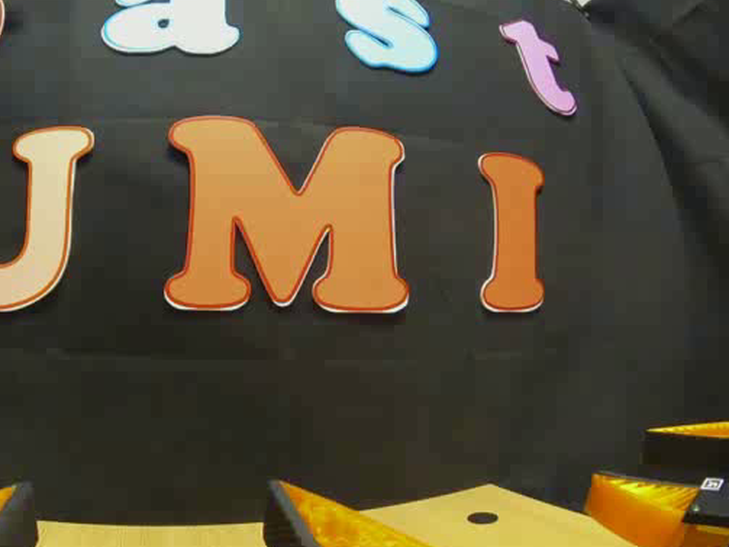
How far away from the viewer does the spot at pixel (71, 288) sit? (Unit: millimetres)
533
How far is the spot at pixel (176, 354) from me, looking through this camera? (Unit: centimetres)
58.8
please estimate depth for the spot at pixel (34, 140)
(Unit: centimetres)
53.0
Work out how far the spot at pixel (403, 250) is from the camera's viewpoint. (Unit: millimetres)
733
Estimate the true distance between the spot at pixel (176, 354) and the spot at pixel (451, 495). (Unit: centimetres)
57.2
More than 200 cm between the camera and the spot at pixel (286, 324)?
No
